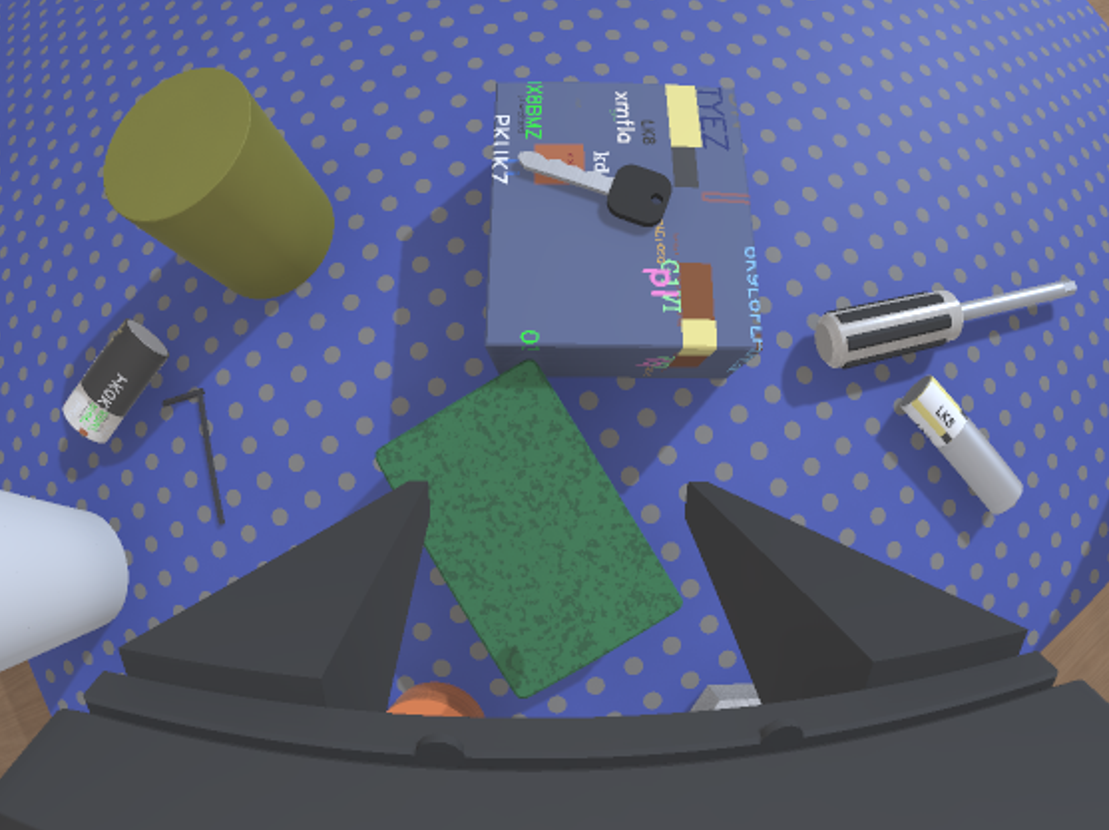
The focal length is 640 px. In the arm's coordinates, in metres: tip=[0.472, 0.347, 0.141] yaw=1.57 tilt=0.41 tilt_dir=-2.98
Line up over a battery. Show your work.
Battery: pixel (962, 444)
Going straight down, the gripper lands at: (560, 499)
Error right in the image ≈ 0.160 m
Error up in the image ≈ 0.015 m
Image right, in the arm's axes = (cos(yaw), sin(yaw)) = (cos(1.57), sin(1.57)) = (0.001, 1.000)
Image up, in the arm's axes = (-sin(yaw), cos(yaw)) = (-1.000, 0.001)
Move = error right * image right + error up * image up = 0.160 * (0.001, 1.000) + 0.015 * (-1.000, 0.001) = (-0.015, 0.160) m
Goal = tip + move = (0.472, 0.347) + (-0.015, 0.160) = (0.457, 0.507) m
Distance to move = sqrt((-0.015)^2 + 0.160^2) = 0.161 m
Already lined up (within 0.02 m)? 0.161 >= 0.02, so no
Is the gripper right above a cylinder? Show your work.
Cylinder: pixel (220, 184)
Going straight down, the gripper lands at: (560, 499)
Error right in the image ≈ -0.102 m
Error up in the image ≈ 0.092 m
Image right, in the arm's axes = (cos(yaw), sin(yaw)) = (cos(1.57), sin(1.57)) = (0.001, 1.000)
Image up, in the arm's axes = (-sin(yaw), cos(yaw)) = (-1.000, 0.001)
Move = error right * image right + error up * image up = -0.102 * (0.001, 1.000) + 0.092 * (-1.000, 0.001) = (-0.092, -0.102) m
Goal = tip + move = (0.472, 0.347) + (-0.092, -0.102) = (0.380, 0.245) m
Distance to move = sqrt((-0.092)^2 + (-0.102)^2) = 0.137 m
Lined up (within 0.02 m)? 0.137 >= 0.02, so no
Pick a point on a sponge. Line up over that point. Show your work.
Sponge: pixel (530, 530)
Going straight down, the gripper lands at: (560, 499)
Error right in the image ≈ -0.009 m
Error up in the image ≈ -0.010 m
Image right, in the arm's axes = (cos(yaw), sin(yaw)) = (cos(1.57), sin(1.57)) = (0.001, 1.000)
Image up, in the arm's axes = (-sin(yaw), cos(yaw)) = (-1.000, 0.001)
Move = error right * image right + error up * image up = -0.009 * (0.001, 1.000) + (-0.010) * (-1.000, 0.001) = (0.010, -0.009) m
Goal = tip + move = (0.472, 0.347) + (0.010, -0.009) = (0.482, 0.338) m
Distance to move = sqrt(0.010^2 + (-0.009)^2) = 0.013 m
Already lined up (within 0.02 m)? 0.013 < 0.02, so yes
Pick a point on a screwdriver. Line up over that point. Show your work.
Screwdriver: pixel (912, 323)
Going straight down, the gripper lands at: (560, 499)
Error right in the image ≈ 0.138 m
Error up in the image ≈ 0.062 m
Image right, in the arm's axes = (cos(yaw), sin(yaw)) = (cos(1.57), sin(1.57)) = (0.001, 1.000)
Image up, in the arm's axes = (-sin(yaw), cos(yaw)) = (-1.000, 0.001)
Move = error right * image right + error up * image up = 0.138 * (0.001, 1.000) + 0.062 * (-1.000, 0.001) = (-0.062, 0.138) m
Goal = tip + move = (0.472, 0.347) + (-0.062, 0.138) = (0.410, 0.485) m
Distance to move = sqrt((-0.062)^2 + 0.138^2) = 0.151 m
Already lined up (within 0.02 m)? 0.151 >= 0.02, so no
